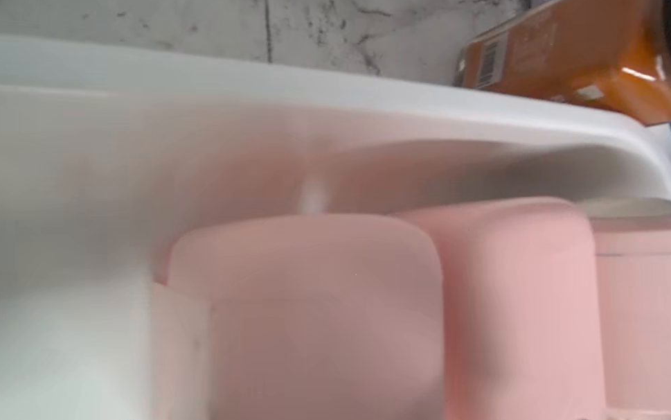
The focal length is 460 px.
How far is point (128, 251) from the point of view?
13.7cm

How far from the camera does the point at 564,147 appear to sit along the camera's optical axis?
15.3 cm

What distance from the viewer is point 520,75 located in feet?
0.569

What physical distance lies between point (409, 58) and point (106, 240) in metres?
0.134

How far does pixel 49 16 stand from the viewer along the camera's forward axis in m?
0.130

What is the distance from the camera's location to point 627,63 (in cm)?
14.4

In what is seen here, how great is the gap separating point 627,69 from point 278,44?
0.115 metres

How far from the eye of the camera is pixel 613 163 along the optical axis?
0.163m

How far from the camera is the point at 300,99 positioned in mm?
95

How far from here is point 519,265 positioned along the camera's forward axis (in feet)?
0.333

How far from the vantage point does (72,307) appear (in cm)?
13.0

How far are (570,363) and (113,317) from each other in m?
0.123

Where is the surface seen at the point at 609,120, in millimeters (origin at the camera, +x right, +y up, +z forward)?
(91, 28, 152)

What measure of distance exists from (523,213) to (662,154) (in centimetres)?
9.6

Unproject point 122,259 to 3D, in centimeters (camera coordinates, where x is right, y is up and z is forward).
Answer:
(-6.1, -1.3, 13.6)

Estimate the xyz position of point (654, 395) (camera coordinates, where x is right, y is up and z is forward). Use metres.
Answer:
(0.094, -0.051, 0.136)
